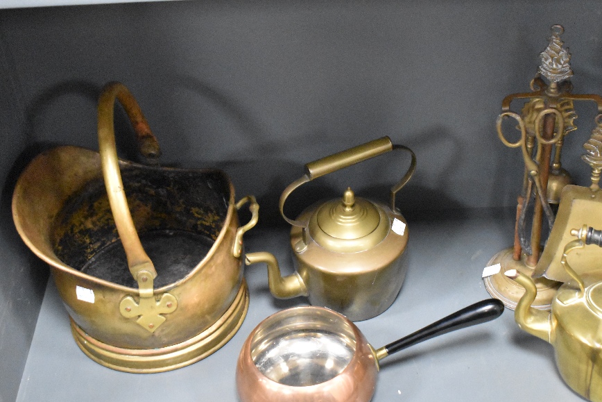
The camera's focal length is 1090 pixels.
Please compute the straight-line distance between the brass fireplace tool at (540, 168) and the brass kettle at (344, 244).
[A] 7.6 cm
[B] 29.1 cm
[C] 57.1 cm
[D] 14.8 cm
B

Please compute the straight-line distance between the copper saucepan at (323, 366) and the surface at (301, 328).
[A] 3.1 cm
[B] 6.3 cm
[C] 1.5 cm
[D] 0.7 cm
B

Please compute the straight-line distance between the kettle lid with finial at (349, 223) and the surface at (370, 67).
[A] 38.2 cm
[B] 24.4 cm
B

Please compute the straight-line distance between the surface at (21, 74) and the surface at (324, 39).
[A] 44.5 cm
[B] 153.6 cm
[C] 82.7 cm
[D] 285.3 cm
A

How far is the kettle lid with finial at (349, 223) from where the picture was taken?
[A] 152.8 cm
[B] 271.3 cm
A

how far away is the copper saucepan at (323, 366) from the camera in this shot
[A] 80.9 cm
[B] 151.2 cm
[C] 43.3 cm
B

